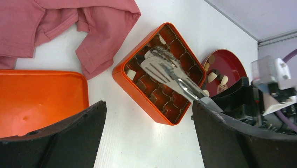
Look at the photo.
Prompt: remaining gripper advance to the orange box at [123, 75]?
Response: Looks like 0.116m.

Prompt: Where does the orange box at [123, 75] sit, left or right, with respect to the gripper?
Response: Left, as far as I can tell.

